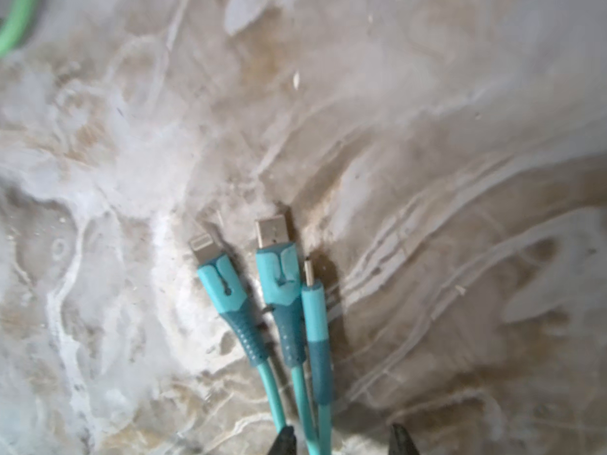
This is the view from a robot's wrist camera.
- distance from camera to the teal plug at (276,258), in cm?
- 8.5 cm, roughly.
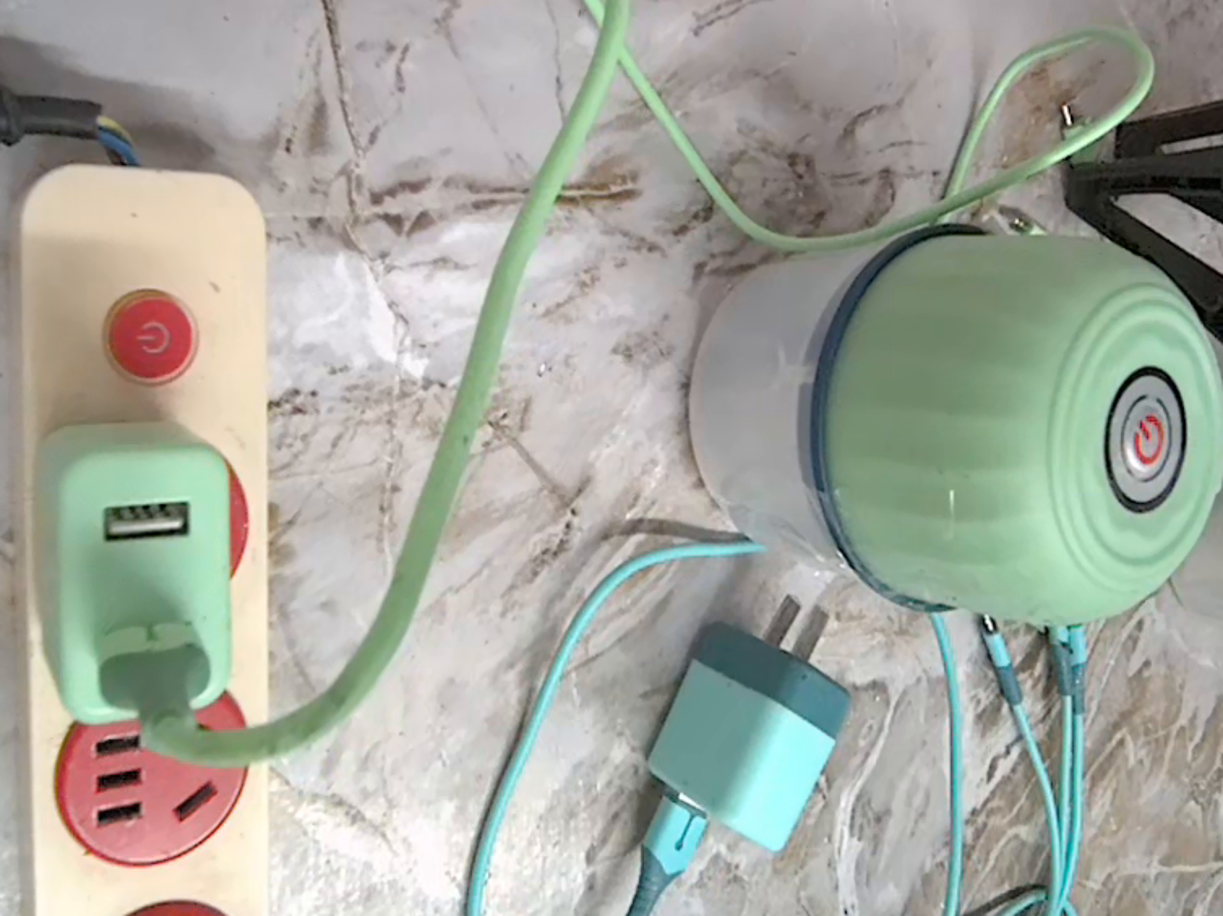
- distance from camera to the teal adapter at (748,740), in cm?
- 28.7 cm, roughly.
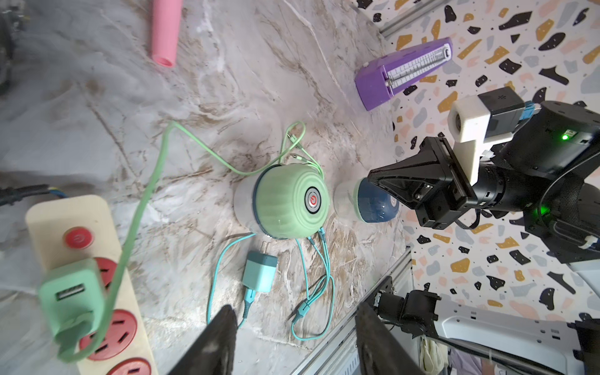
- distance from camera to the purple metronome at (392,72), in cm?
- 51.0 cm, roughly.
